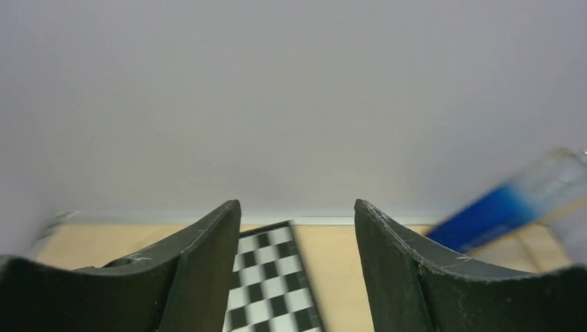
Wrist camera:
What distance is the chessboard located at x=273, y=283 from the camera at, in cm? Roughly 55.9 cm.
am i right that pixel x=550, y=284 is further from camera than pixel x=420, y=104 No.
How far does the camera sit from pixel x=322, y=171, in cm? Roughly 58.7 cm.
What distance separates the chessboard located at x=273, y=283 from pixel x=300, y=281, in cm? Roughly 5.1 cm.
